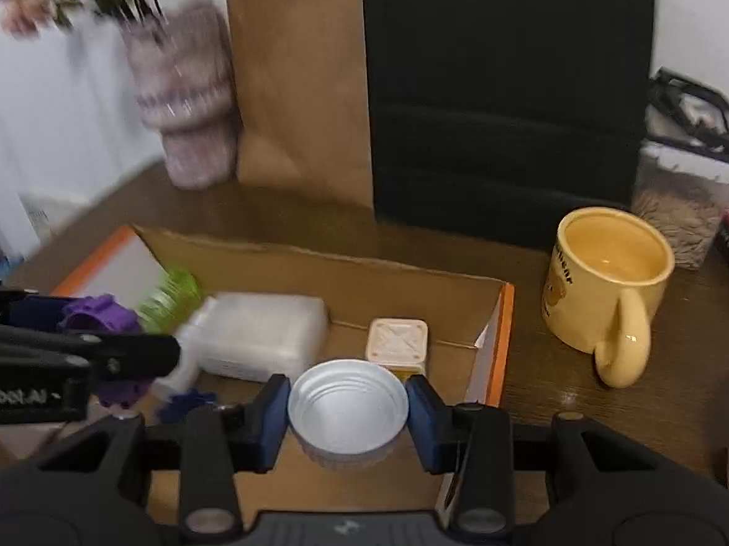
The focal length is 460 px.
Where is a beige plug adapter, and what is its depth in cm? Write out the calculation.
Pixel: (397, 340)
Endpoints: (365, 347), (427, 351)
Span in pixels = sqrt((427 - 365)^2 + (351 - 347)^2) = 62 px
Real span: about 4.2 cm
Depth = focal length * real span / span in pixels = 460 * 4.2 / 62 = 31.2 cm
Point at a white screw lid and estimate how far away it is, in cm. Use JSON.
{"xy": [347, 409], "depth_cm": 13.6}
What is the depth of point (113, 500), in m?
0.06
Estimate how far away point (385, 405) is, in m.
0.14
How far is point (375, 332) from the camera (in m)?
0.32
